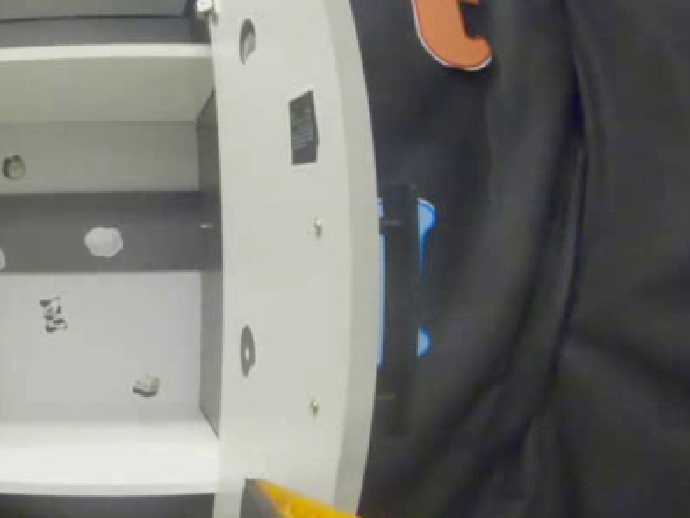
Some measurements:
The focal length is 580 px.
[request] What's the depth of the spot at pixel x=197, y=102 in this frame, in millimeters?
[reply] Approx. 554 mm.
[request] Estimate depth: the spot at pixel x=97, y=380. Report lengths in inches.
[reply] Approx. 23.4 in.
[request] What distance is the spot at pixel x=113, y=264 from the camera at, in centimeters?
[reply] Approx. 60.1 cm.
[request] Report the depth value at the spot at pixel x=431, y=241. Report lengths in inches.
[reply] Approx. 35.5 in.
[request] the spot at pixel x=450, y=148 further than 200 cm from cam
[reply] Nope.
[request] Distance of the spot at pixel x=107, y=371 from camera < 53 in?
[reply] Yep.
